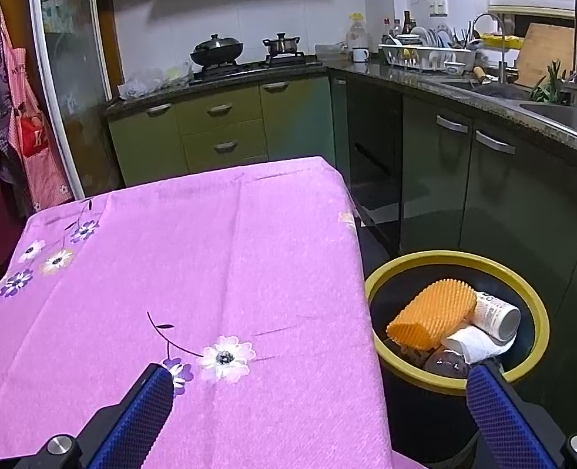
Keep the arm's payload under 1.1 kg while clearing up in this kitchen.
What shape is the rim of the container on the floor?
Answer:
The rim of the container is round.
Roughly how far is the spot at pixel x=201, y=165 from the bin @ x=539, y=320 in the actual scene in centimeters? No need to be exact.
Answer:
196
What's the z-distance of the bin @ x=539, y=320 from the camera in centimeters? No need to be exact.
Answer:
34
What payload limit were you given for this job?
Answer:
The payload limit is 1.1 kg.
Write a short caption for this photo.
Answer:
Robot gripper in a home kitchen
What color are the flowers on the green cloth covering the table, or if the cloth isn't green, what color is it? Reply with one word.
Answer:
Pink
